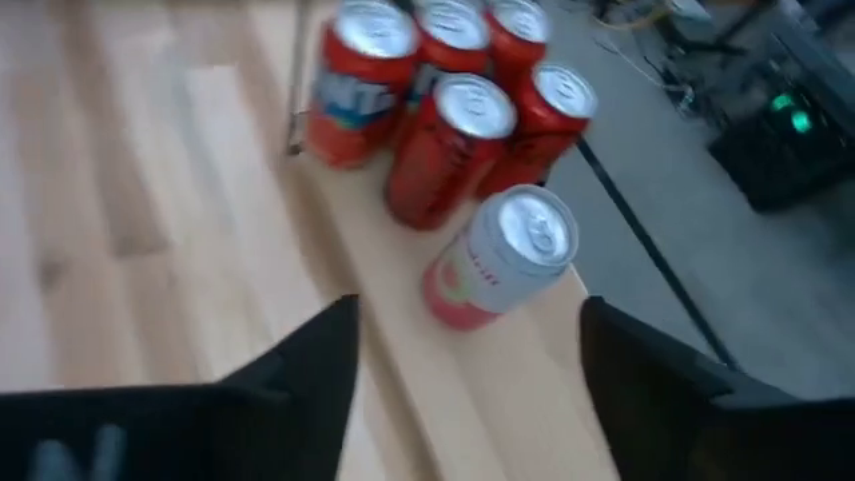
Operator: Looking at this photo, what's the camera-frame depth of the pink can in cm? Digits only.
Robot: 25.3
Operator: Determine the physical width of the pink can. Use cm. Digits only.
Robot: 6.2
